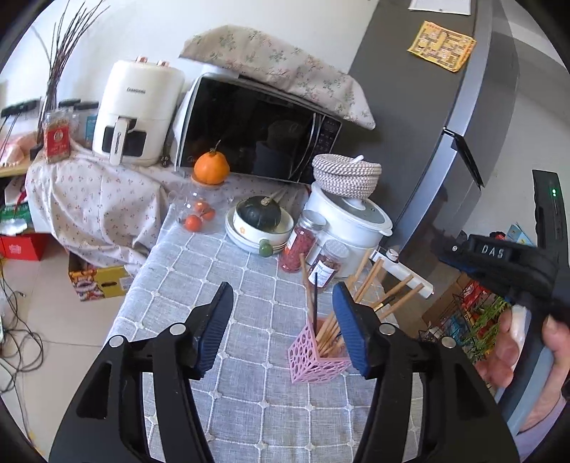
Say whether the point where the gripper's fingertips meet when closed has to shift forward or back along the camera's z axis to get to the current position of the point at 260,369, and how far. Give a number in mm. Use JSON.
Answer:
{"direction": "forward", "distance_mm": 169}

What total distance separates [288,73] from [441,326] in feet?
2.95

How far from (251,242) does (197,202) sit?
0.536 ft

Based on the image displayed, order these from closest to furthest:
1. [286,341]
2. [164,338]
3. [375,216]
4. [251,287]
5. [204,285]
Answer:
[164,338], [286,341], [204,285], [251,287], [375,216]

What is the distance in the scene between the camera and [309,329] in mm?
290

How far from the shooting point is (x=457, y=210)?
0.77 metres

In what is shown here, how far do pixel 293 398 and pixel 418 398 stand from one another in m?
0.28

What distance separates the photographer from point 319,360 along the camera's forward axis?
24.3 cm

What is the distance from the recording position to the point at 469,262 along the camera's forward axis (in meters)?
0.15

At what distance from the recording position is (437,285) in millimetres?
1476

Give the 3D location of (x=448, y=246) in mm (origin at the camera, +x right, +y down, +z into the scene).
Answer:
(160, 13, 170)

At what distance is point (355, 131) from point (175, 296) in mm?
849

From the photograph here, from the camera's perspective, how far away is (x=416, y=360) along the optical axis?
0.189 feet

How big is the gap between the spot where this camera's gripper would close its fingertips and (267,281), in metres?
0.35

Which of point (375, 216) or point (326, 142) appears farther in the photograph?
point (326, 142)

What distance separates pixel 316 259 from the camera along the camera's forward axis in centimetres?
47.5

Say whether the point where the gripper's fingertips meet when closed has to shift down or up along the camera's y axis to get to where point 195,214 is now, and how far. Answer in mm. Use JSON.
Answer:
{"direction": "up", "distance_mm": 81}

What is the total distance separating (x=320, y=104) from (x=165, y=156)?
1.571 ft

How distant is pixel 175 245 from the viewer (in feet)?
1.48

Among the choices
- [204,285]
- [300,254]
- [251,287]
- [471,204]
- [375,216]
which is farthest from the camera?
[471,204]

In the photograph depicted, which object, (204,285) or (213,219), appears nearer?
(204,285)

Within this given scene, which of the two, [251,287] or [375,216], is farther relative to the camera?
[375,216]

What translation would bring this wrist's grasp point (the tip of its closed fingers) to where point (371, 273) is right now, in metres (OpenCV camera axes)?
(0.134, 0.028, 0.186)

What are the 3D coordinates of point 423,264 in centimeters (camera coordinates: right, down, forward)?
(70.7, 16.3, 95.1)

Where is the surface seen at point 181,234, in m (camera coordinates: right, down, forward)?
(-0.248, 0.005, 0.485)

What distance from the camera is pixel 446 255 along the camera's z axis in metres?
0.17

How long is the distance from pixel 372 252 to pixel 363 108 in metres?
0.44
